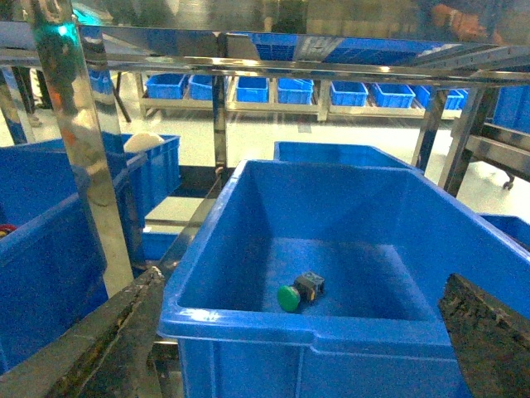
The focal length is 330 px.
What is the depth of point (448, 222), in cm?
49.5
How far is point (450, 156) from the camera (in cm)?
103.1
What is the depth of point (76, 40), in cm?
25.0
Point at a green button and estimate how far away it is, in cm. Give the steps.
Position in the image: (296, 293)
Edge pixels: (277, 298), (300, 298)
Size in the image = 300 - 277 = 23 px
Actual size ~ 3.6 cm
Depth = focal length * actual size / size in the image = 330 * 3.6 / 23 = 51.7 cm
